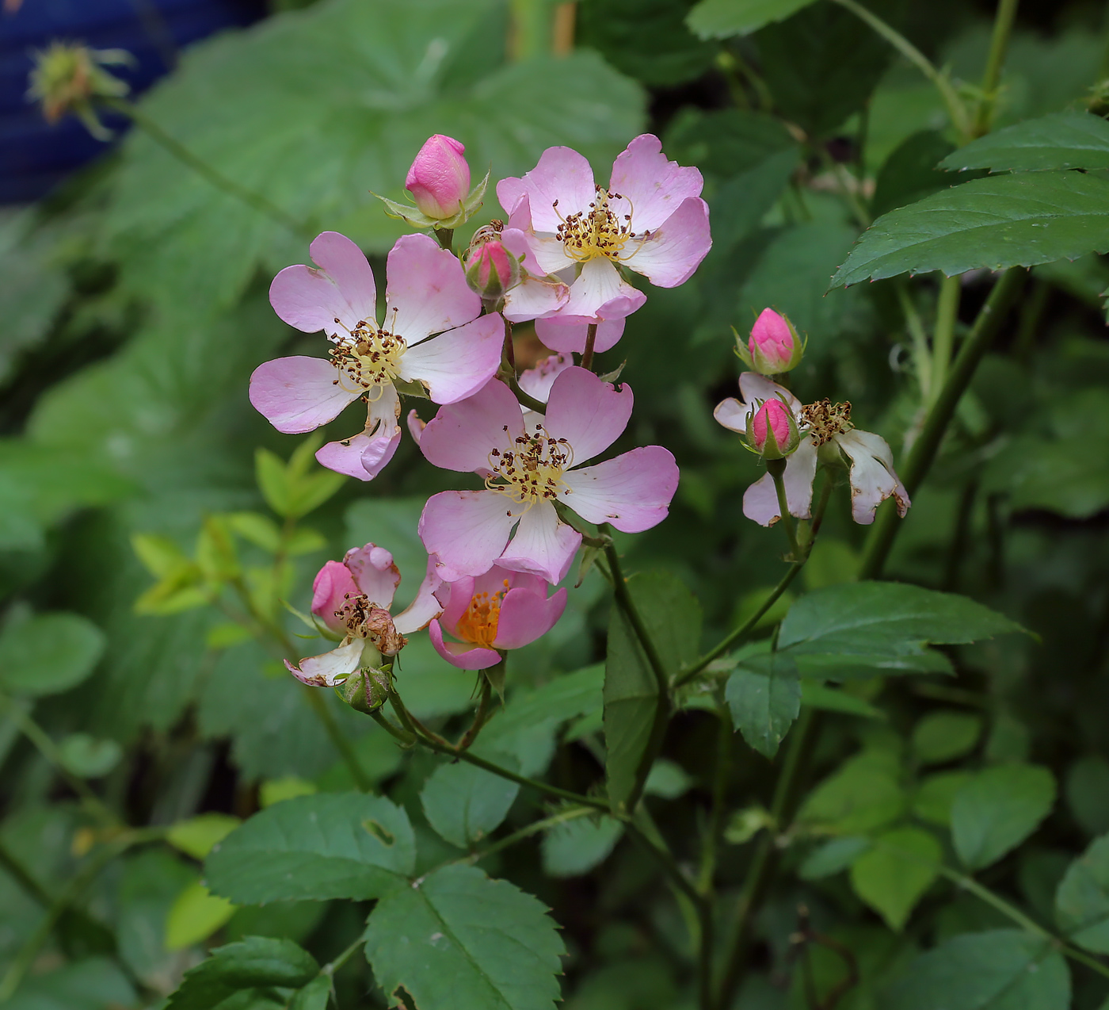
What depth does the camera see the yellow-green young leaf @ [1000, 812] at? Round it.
About 29 cm.
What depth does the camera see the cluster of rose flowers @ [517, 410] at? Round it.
About 20 cm.
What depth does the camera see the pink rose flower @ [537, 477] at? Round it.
About 21 cm.
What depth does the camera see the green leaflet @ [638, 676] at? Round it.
About 22 cm.
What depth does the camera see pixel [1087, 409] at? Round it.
About 35 cm.
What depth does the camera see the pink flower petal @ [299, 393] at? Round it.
About 22 cm.
